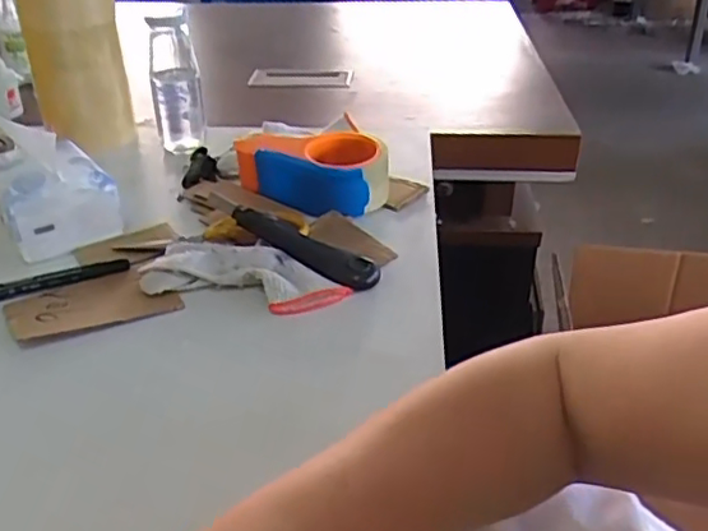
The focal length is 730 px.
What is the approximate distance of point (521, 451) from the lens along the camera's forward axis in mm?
353

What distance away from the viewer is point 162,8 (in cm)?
146.0

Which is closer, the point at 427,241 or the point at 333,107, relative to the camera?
the point at 427,241

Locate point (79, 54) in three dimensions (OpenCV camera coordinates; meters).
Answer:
(-0.327, -0.252, 0.861)

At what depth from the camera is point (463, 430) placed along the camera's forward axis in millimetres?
346

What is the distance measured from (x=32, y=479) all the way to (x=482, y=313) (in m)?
0.68

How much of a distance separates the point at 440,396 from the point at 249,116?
34.29 inches

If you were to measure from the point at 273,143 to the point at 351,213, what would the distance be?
0.350ft

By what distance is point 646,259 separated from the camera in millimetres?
817

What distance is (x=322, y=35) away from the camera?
1430 mm

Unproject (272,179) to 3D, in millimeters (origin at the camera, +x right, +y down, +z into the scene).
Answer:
(-83, -88, 744)

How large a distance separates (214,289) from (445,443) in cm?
33.2

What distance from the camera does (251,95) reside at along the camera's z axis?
1126mm

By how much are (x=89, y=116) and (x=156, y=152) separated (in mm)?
103

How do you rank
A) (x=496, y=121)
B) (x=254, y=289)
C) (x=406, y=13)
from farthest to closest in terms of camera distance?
(x=406, y=13), (x=496, y=121), (x=254, y=289)

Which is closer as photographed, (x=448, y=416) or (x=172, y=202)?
(x=448, y=416)

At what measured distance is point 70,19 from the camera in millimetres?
833

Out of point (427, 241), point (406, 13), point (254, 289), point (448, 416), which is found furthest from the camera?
point (406, 13)

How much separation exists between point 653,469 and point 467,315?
2.554 ft

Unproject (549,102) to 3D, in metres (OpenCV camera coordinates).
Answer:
(0.256, -0.214, 0.976)

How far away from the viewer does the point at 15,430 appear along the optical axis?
65.5cm

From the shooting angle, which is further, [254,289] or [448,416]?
[254,289]

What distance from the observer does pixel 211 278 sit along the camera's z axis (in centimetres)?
62.5
